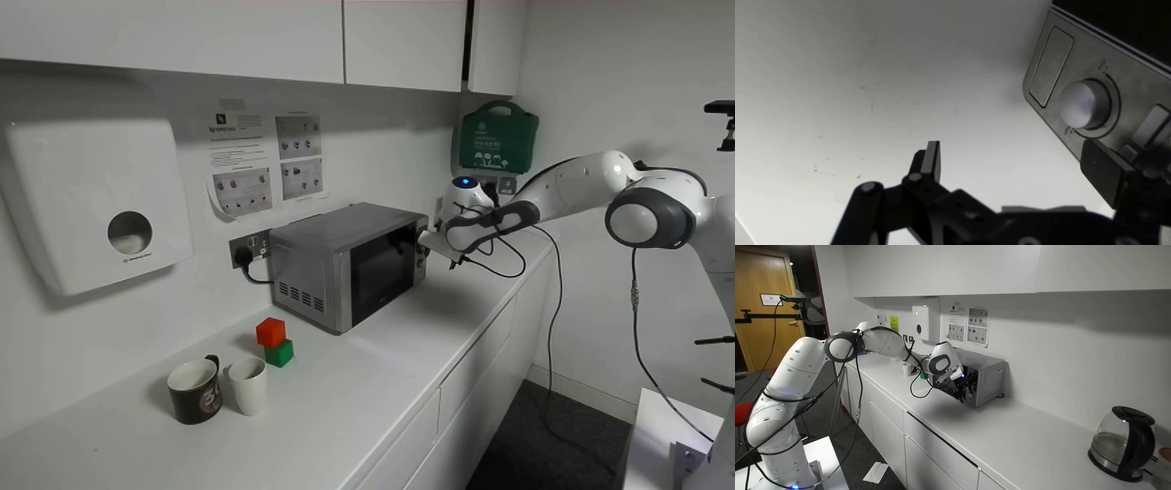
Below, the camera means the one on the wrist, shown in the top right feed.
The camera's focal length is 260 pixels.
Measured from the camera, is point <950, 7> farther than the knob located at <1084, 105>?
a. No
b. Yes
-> b
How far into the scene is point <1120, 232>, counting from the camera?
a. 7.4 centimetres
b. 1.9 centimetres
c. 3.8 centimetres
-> a
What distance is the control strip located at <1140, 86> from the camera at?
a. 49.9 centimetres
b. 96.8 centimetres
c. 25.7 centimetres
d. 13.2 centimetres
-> d
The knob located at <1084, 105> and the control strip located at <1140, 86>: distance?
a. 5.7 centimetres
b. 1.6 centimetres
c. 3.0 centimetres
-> c
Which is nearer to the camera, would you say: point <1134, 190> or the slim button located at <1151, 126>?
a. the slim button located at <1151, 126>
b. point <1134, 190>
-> b
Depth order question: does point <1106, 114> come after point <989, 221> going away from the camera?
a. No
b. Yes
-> b
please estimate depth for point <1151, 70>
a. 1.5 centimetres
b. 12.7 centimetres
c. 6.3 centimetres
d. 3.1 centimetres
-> b
